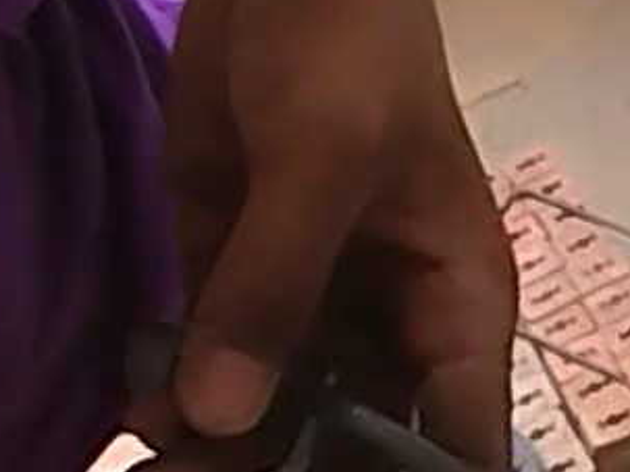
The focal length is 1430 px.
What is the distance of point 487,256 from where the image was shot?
29.9 centimetres

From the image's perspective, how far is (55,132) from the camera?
1.724 feet

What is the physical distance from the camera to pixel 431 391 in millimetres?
300

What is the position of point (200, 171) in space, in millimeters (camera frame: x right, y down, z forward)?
(-25, -15, 322)

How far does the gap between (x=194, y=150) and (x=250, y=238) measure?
0.049 meters

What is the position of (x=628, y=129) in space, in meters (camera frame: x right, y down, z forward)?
(0.417, -0.140, 1.871)

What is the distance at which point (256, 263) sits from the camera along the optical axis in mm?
280

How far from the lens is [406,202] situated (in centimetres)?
29.6

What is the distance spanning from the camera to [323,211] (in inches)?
10.97

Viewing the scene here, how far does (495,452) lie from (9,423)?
0.289 metres

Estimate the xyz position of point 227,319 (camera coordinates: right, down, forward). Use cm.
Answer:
(-1.7, 1.6, 28.0)

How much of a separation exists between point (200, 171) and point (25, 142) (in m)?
0.205

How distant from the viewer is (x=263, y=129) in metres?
0.279

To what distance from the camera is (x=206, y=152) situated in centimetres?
32.0

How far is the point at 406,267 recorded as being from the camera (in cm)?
30.1
